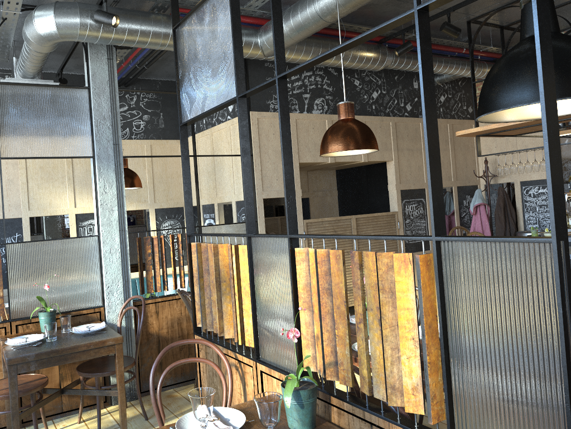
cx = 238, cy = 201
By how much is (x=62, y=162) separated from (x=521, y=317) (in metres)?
5.34

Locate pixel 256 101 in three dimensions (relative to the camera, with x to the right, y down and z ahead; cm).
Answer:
(17, -102, 498)

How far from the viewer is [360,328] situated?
1721 millimetres

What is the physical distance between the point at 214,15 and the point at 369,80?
365cm

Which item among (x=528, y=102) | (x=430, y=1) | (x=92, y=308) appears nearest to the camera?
(x=430, y=1)

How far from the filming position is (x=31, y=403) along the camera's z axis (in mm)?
3315

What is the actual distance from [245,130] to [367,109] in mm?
3742

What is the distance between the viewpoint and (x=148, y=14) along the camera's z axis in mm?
3816

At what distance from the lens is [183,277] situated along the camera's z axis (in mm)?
4486

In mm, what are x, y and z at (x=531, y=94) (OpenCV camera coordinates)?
(1105, -405, 1860)

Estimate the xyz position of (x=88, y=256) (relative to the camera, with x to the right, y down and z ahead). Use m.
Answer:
(-1.26, 0.45, 4.12)

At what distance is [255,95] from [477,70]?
9.21ft

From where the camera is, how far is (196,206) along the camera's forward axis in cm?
622

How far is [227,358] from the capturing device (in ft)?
8.55

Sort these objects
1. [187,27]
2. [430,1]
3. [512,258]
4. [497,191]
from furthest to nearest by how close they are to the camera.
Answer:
[497,191]
[187,27]
[430,1]
[512,258]

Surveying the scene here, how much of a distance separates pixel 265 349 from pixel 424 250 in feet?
3.51

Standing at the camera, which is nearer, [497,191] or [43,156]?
[43,156]

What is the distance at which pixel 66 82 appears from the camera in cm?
514

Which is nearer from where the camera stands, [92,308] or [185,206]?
[185,206]

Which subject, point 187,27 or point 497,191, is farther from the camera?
point 497,191

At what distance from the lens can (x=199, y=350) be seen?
2928 mm

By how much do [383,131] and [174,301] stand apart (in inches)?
125

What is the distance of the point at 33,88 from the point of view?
398cm
